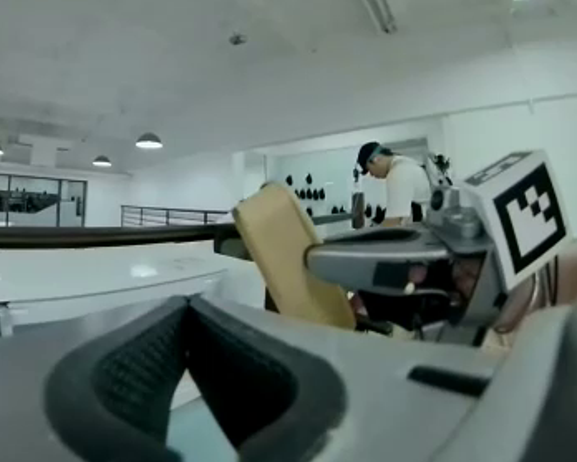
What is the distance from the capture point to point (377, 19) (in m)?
2.639

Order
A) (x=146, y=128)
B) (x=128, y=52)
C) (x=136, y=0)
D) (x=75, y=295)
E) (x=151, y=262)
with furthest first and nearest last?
(x=146, y=128), (x=128, y=52), (x=136, y=0), (x=151, y=262), (x=75, y=295)

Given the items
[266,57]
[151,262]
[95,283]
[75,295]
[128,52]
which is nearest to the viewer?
[75,295]

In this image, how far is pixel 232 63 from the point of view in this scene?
3.616 metres

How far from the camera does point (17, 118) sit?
292.3 centimetres

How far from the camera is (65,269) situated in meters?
0.289

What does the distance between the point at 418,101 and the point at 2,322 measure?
13.059 ft

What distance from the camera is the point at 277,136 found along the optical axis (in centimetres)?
402.3

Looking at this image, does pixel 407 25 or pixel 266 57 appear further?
pixel 266 57

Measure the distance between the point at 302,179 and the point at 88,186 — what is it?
5.239m

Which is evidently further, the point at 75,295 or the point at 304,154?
the point at 304,154

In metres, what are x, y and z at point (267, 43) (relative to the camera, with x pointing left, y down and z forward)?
(0.127, -2.826, 3.217)

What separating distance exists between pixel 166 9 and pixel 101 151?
4.636 metres

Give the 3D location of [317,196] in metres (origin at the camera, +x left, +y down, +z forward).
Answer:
(-0.661, -0.761, 5.807)

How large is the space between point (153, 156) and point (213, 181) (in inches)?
70.94

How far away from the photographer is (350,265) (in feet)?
0.653

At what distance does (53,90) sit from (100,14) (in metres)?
2.339

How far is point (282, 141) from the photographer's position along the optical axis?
4032 mm

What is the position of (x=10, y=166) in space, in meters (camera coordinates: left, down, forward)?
(6.414, -1.210, 3.357)

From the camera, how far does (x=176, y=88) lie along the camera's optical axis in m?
3.993

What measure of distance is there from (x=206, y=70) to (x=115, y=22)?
6.078 ft

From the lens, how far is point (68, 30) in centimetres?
170.9

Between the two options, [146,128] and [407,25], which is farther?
[146,128]
